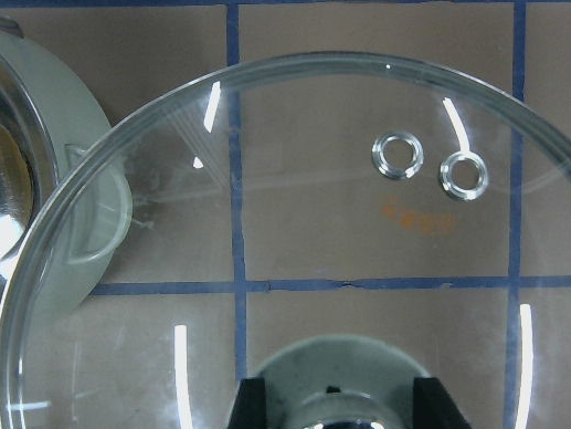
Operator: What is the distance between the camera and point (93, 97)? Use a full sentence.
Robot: From the viewpoint of this photo, point (93, 97) is 0.396 metres away.
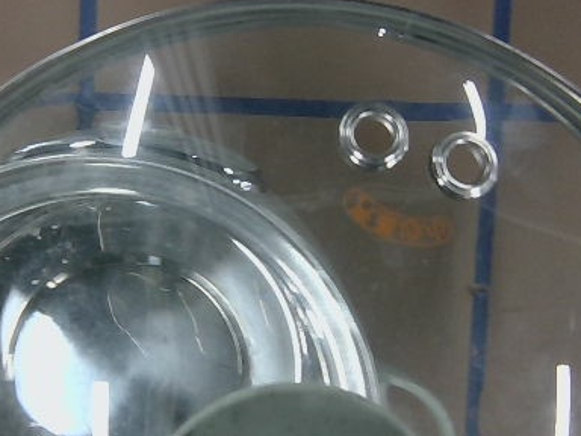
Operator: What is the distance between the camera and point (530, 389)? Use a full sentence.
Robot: From the viewpoint of this photo, point (530, 389) is 0.444 metres away.
